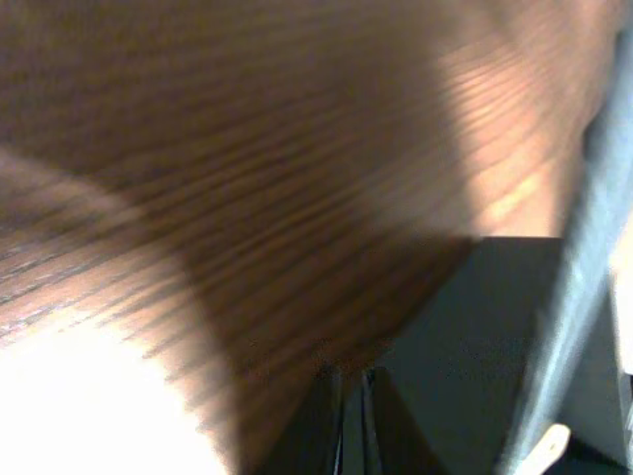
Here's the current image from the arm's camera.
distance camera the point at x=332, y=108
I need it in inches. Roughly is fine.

7 in

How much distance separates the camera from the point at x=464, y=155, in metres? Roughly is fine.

0.27 m

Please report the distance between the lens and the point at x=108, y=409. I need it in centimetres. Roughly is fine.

13 cm

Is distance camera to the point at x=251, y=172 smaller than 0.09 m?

no

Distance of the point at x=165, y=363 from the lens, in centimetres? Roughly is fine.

14 cm

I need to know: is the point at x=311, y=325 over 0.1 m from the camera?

yes

